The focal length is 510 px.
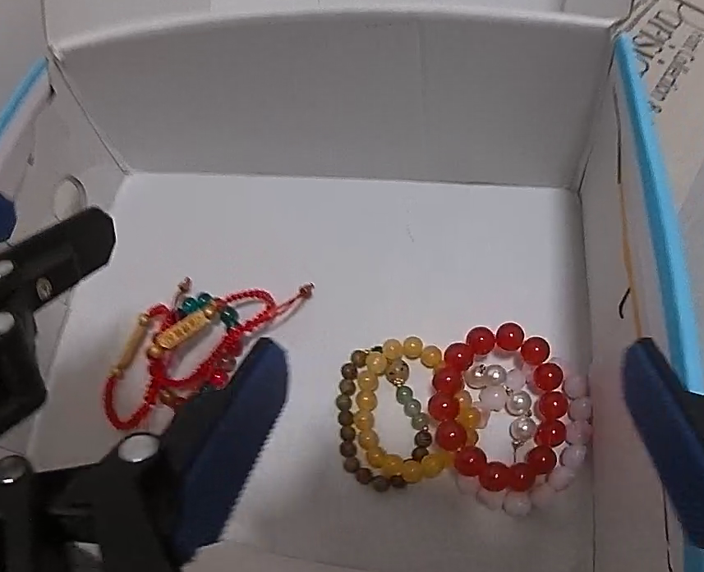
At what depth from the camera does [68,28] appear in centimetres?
26.8

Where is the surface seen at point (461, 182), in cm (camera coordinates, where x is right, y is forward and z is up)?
(6.5, 29.4, 6.2)

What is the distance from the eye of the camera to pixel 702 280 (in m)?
0.23

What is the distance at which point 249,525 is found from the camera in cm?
22.9

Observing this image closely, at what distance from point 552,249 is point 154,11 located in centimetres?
36.0

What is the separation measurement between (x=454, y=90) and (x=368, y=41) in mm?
50

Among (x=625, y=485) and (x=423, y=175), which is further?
(x=423, y=175)

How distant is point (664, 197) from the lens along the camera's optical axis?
13.8 cm

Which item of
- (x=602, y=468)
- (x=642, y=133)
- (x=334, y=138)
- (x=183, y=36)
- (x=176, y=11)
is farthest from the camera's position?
(x=176, y=11)

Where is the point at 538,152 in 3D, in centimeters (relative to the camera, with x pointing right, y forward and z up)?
(10.2, 25.9, 7.4)

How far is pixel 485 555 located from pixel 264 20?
0.27 metres

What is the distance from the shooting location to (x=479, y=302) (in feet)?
0.85

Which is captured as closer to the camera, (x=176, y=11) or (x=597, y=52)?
(x=597, y=52)

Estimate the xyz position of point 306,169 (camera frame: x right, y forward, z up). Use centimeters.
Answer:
(-3.0, 31.3, 7.2)

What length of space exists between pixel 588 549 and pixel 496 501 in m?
0.05

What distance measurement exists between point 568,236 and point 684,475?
21.6 cm

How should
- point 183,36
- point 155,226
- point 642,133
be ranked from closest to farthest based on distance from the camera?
point 642,133, point 183,36, point 155,226

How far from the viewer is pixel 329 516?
8.82 inches

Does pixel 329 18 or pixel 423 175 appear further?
pixel 423 175

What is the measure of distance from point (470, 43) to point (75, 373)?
29.9 cm

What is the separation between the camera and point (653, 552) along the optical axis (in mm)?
121

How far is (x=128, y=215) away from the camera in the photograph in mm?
337

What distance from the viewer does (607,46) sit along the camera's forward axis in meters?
0.19
